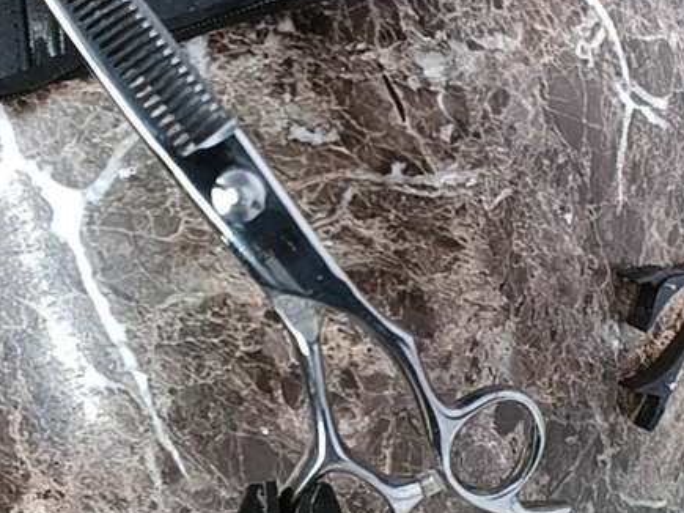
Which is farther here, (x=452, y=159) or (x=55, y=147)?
(x=452, y=159)

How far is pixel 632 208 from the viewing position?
20.2cm

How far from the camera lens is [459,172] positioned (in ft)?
0.601

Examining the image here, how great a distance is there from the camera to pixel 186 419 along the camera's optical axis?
0.172 meters

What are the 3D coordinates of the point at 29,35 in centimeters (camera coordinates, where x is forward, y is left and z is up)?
(14.0, 9.8, 7.0)

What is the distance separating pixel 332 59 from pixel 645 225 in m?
0.146

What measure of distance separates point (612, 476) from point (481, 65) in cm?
18.9

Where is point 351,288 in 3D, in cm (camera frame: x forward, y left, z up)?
(8.9, -0.2, -0.5)

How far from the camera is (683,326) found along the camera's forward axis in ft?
0.705

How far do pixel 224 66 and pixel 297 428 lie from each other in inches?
4.89

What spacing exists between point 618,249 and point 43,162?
217 mm

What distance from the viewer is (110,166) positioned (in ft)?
0.519

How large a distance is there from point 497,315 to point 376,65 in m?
0.099

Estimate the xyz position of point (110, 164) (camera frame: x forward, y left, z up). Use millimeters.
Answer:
(158, 73, 29)

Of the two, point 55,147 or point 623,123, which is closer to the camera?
point 55,147

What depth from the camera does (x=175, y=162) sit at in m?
0.073

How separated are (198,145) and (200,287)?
0.331 feet

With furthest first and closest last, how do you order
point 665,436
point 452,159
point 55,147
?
point 665,436 > point 452,159 > point 55,147

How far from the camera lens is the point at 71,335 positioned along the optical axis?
6.34 inches

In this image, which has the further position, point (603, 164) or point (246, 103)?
point (603, 164)

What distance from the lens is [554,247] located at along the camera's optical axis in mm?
195

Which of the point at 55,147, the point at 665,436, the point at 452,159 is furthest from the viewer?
the point at 665,436

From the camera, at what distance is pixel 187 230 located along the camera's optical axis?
0.166 meters
